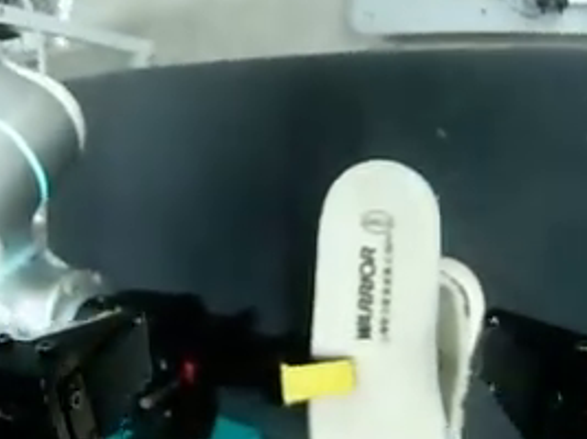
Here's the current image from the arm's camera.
Which one is less deep in the scene, point column 467, row 205 or point column 339, row 398? Tell me briefly. point column 339, row 398
Which one is less deep in the scene, point column 366, row 200 or point column 315, row 14? Tell me briefly. point column 366, row 200
Which one is less deep in the scene, point column 58, row 203 or point column 302, row 369? Tell me briefly. point column 302, row 369
Tell me the distance from the viewpoint to point column 377, row 249. A rough figure will do. Tell me briefly. Depth: 24 centimeters.
How far is point column 58, row 203 from point column 339, row 398? A rough figure will do. Answer in a sentence. I get 54 centimeters.
Please compute the straight-line distance between point column 467, row 205 and point column 315, row 14. A rough figure will do. Tell me briefly. About 103 centimeters apart.
Say how far point column 366, row 200 is from point column 302, row 369. A rough figure will do. Tell me briefly. Straight line: 10 centimeters.
